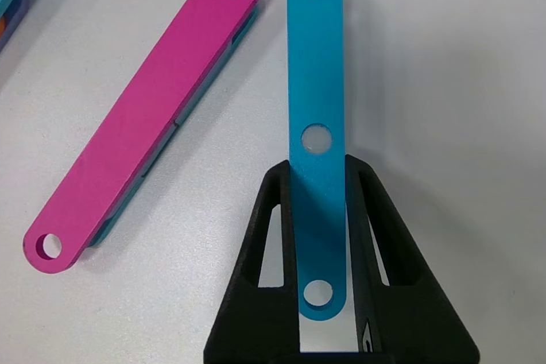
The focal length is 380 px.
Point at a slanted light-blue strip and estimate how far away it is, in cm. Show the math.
Position in the image: (316, 91)
Edges: (289, 149), (345, 148)
Apparent size = sqrt((345 - 289)^2 + (149 - 148)^2) = 56 px
Actual size: about 1.8 cm
Distance = focal length * actual size / apparent size = 380 * 1.8 / 56 = 12.2 cm
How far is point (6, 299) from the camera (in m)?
0.144
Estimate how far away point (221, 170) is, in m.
0.140
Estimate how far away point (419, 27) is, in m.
0.137
